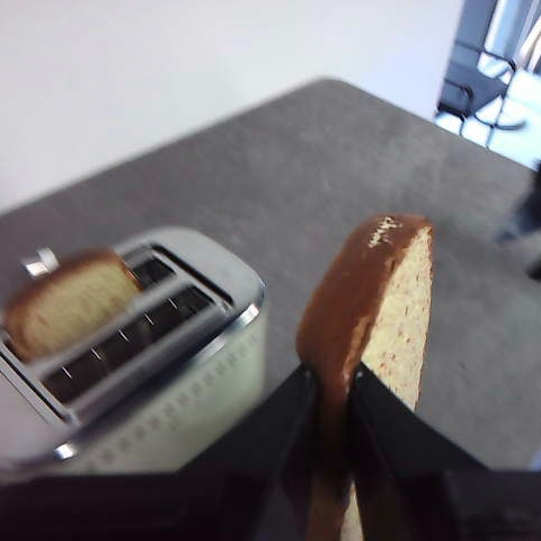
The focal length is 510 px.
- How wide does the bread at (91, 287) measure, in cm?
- 6.0 cm
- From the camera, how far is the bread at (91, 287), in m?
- I'd say 0.421 m.
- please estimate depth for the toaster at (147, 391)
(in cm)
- Looks like 38.5 cm.
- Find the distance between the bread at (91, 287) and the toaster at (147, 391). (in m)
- It's about 0.102 m.
